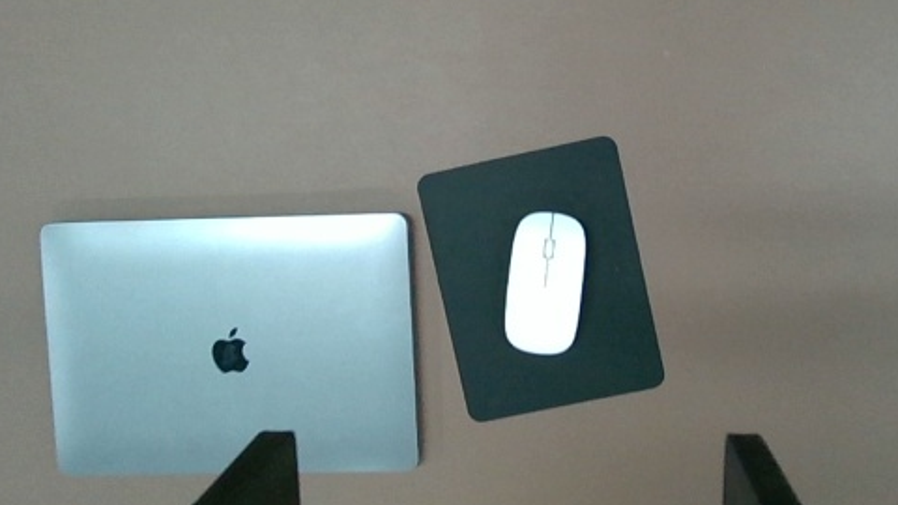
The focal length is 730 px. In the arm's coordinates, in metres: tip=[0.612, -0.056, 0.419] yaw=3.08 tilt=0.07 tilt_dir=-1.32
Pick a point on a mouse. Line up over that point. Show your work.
Mouse: pixel (543, 296)
Where the gripper would land: (555, 266)
Gap right in the image: about -0.010 m
Gap up in the image: about -0.024 m
Image right, in the arm's axes = (cos(yaw), sin(yaw)) = (cos(3.08), sin(3.08)) = (-0.998, 0.062)
Image up, in the arm's axes = (-sin(yaw), cos(yaw)) = (-0.062, -0.998)
Move = gap right * image right + gap up * image up = -0.010 * (-0.998, 0.062) + (-0.024) * (-0.062, -0.998) = (0.011, 0.023) m
Target = tip + move = (0.612, -0.056) + (0.011, 0.023) = (0.623, -0.033) m
Length of the move = sqrt(0.011^2 + 0.023^2) = 0.025 m
Lined up to begin with (within 0.02 m)? 0.025 >= 0.02, so no
